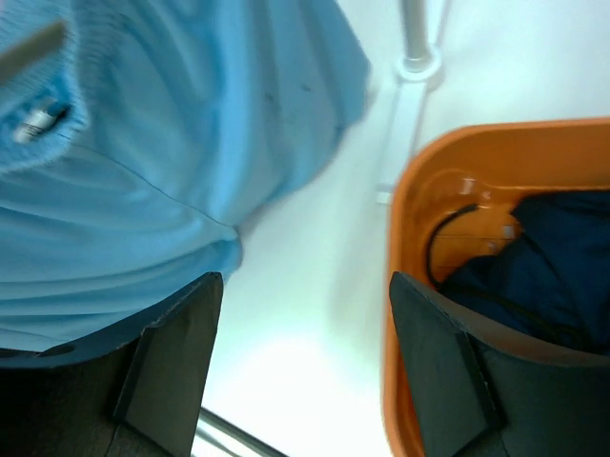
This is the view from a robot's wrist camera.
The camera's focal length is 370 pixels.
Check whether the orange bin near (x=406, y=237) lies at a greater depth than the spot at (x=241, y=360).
no
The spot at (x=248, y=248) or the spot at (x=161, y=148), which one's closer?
the spot at (x=161, y=148)
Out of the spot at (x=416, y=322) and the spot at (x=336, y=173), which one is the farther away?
the spot at (x=336, y=173)
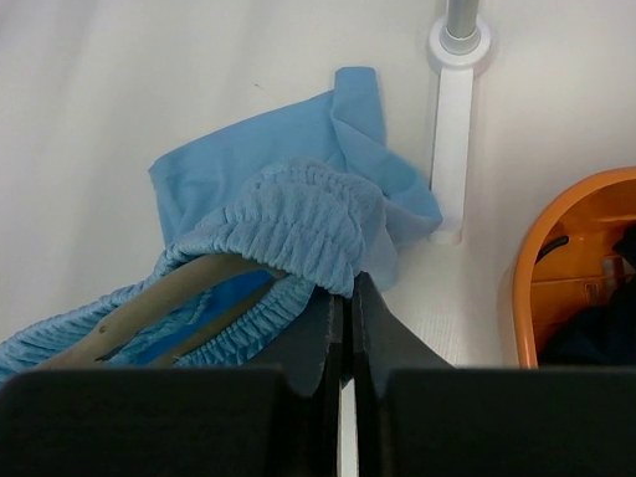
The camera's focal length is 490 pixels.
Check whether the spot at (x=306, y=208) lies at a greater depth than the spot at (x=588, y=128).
no
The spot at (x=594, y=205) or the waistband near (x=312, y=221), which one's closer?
the waistband near (x=312, y=221)
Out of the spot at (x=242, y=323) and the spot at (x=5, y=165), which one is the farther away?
the spot at (x=5, y=165)
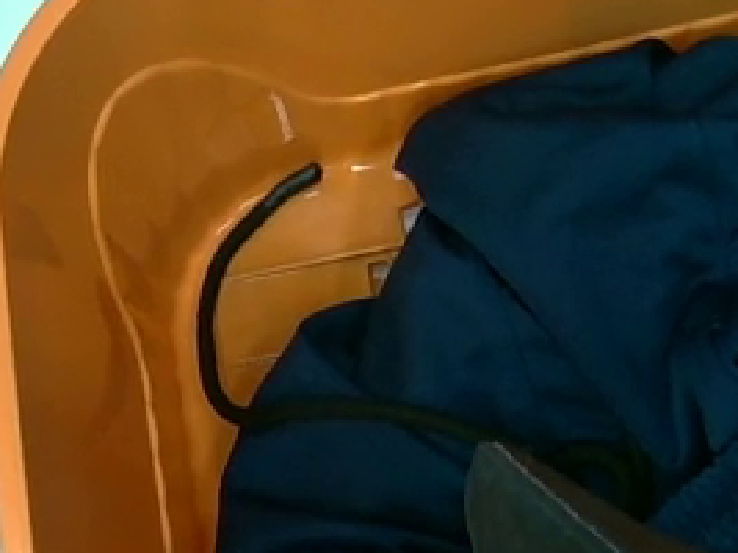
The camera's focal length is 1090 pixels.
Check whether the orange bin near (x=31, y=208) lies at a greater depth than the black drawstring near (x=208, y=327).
no
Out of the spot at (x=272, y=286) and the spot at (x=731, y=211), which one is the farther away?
the spot at (x=272, y=286)
